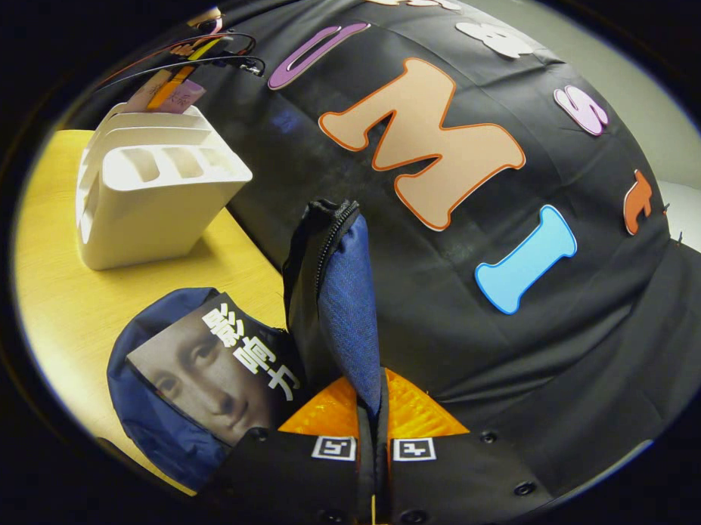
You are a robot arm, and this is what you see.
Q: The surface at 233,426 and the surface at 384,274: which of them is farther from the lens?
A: The surface at 384,274 is deeper.
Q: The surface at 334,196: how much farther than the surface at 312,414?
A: Roughly 41.4 centimeters.
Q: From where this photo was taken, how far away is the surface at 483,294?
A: It's roughly 48.6 centimeters from the lens.
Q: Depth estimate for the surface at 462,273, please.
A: 48.4 centimeters, roughly.
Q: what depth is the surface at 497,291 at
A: Roughly 47.7 centimeters from the viewpoint.
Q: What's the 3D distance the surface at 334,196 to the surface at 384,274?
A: Looks like 22.1 centimeters.
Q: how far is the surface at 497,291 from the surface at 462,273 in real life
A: About 10.4 centimeters, straight-line.
